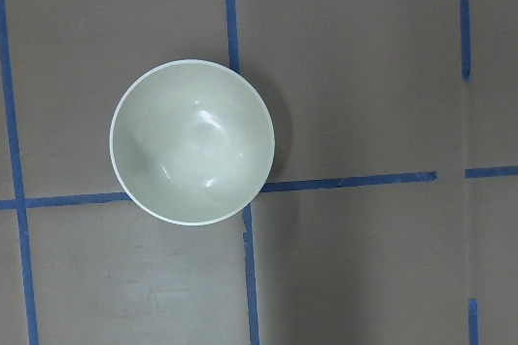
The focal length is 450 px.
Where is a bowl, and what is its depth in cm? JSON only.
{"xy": [191, 141], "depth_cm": 47.4}
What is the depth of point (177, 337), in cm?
48.9
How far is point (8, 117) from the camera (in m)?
0.473
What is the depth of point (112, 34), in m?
0.469
